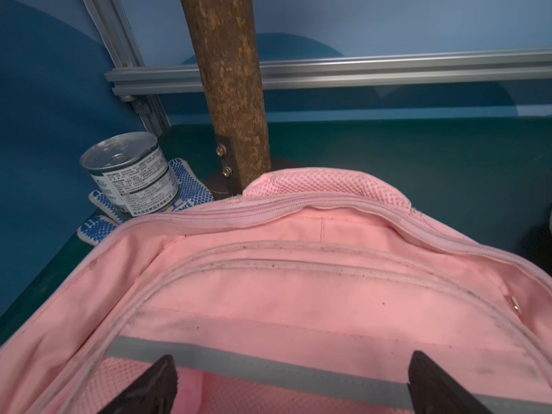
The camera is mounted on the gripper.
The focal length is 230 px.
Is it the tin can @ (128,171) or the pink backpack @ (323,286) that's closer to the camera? the pink backpack
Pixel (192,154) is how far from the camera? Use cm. 38.3 cm
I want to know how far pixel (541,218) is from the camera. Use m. 0.212 m
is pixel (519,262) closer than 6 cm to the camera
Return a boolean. false
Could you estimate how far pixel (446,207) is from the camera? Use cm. 24.1 cm
